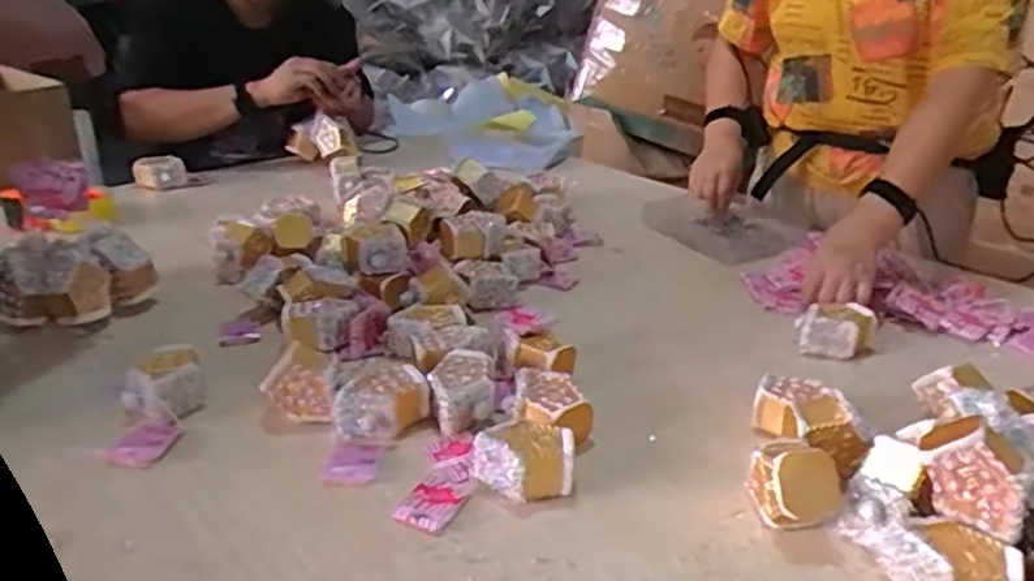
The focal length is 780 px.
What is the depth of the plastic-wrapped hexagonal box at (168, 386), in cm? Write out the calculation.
Edges: (121, 393), (206, 392)
Real size ≈ 9.0 cm
Apparent size = √((206 − 121)² + (393 − 392)²) = 85 px
Distance from the camera = focal length × real size / apparent size = 780 × 9.0 / 85 = 82.6 cm
